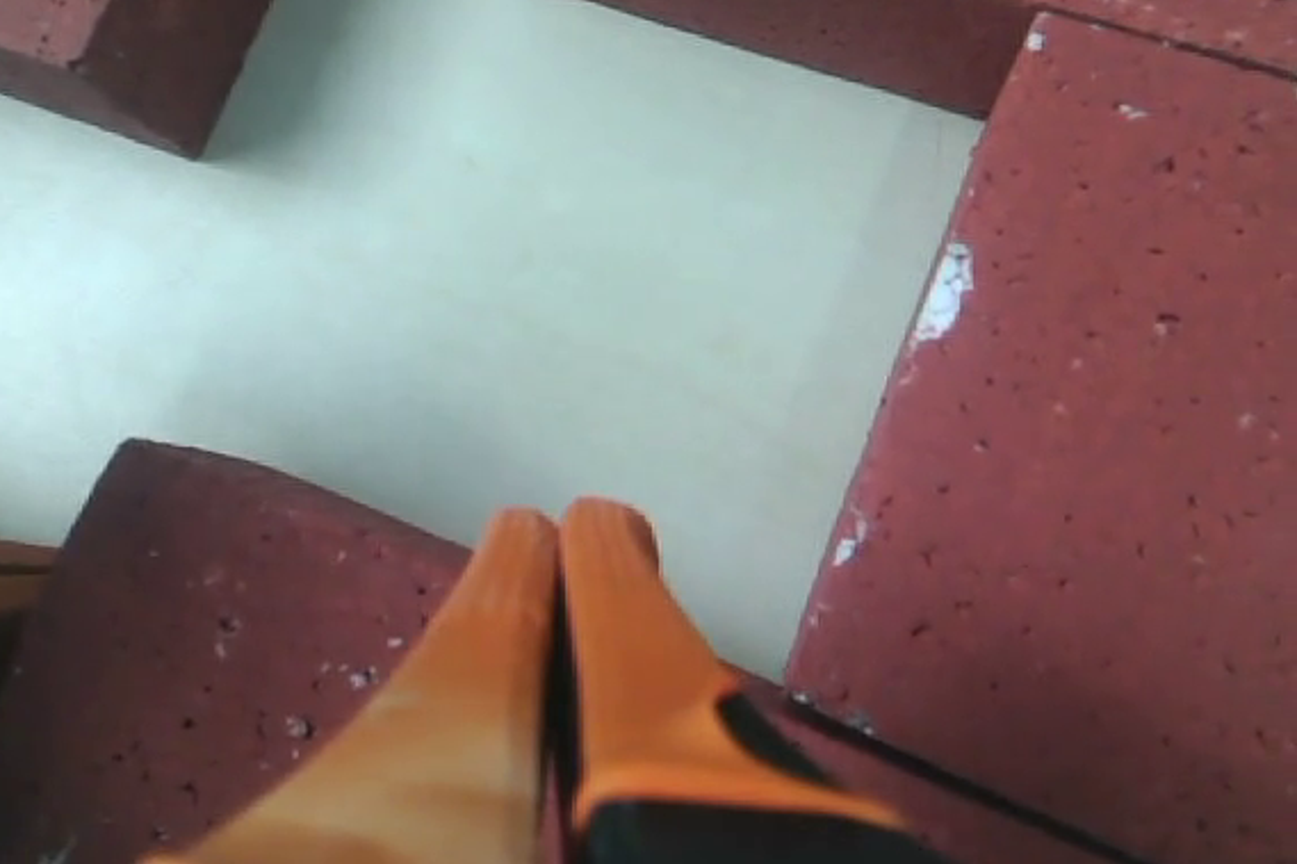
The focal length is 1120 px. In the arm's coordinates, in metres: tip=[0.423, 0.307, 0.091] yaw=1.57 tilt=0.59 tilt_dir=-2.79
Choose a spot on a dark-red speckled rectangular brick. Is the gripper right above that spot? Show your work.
Dark-red speckled rectangular brick: at (1051, 612)
Where the gripper would land: (675, 555)
Offset right in the picture: about 0.061 m
Offset up in the picture: about -0.005 m
Picture right, in the arm's axes = (cos(yaw), sin(yaw)) = (cos(1.57), sin(1.57)) = (0.001, 1.000)
Picture up, in the arm's axes = (-sin(yaw), cos(yaw)) = (-1.000, 0.001)
Move = offset right * picture right + offset up * picture up = 0.061 * (0.001, 1.000) + (-0.005) * (-1.000, 0.001) = (0.005, 0.061) m
New position = tip + move = (0.423, 0.307) + (0.005, 0.061) = (0.428, 0.368) m
Length of the move = sqrt(0.005^2 + 0.061^2) = 0.061 m
Lined up (within 0.02 m)? 0.061 >= 0.02, so no
